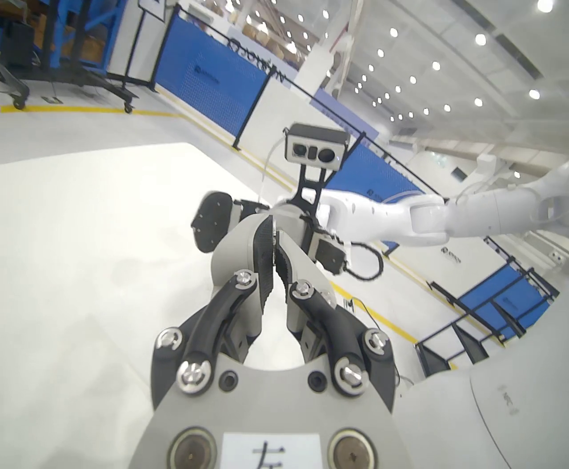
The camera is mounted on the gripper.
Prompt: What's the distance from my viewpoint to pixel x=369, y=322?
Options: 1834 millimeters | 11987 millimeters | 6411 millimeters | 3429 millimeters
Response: 1834 millimeters

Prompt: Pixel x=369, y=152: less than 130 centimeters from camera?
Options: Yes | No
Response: No

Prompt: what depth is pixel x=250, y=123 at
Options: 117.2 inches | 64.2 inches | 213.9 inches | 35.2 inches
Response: 117.2 inches

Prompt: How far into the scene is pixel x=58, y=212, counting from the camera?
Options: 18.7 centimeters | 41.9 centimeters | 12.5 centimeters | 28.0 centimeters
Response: 28.0 centimeters

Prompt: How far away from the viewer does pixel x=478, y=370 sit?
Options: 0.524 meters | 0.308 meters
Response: 0.308 meters

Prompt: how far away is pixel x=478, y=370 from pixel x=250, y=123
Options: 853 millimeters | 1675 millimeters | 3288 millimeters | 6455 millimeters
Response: 3288 millimeters

